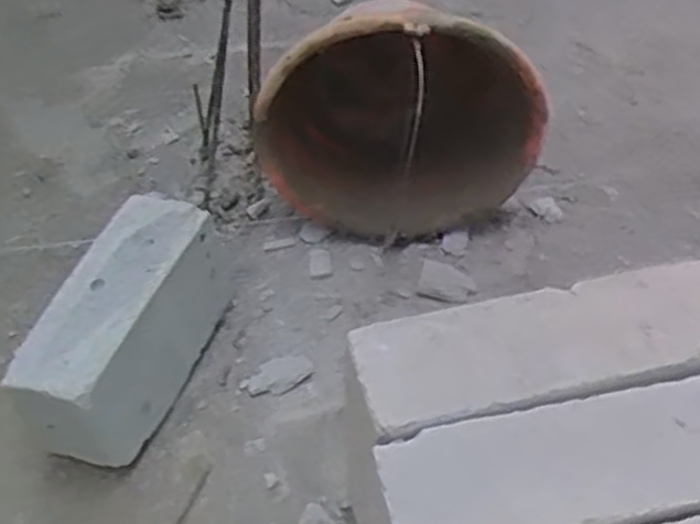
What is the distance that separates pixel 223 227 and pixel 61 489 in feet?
0.965

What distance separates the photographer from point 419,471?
1.524 ft

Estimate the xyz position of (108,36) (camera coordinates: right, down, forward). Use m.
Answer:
(-0.294, -0.275, 1.075)

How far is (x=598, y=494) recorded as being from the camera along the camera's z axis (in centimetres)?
44.9

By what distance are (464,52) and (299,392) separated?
396 mm

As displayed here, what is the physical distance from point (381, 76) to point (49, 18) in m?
0.464

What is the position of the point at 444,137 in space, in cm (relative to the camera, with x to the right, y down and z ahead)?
(9.5, -12.5, 86.6)

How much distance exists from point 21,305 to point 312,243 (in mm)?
268

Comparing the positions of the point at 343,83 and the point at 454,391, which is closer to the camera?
the point at 454,391

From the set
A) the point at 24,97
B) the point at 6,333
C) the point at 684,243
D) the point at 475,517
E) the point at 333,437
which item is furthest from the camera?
the point at 24,97

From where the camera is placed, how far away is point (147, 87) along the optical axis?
102.0 cm

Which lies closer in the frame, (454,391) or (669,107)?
(454,391)

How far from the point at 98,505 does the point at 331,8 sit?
0.779 metres

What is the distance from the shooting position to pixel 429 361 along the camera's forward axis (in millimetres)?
509

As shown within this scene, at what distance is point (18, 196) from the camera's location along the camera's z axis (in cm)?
89.0

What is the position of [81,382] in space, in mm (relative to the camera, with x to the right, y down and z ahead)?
(-185, 83, 610)

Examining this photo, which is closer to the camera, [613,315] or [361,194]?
[613,315]

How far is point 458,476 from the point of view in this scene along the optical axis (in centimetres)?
46.1

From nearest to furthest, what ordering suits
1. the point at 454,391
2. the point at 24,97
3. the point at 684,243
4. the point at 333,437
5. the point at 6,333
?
the point at 454,391, the point at 333,437, the point at 6,333, the point at 684,243, the point at 24,97

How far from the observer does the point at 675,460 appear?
46.5 centimetres

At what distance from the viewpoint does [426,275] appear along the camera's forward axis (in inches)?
32.35

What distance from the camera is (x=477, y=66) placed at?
901 millimetres

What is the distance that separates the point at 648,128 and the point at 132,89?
598mm
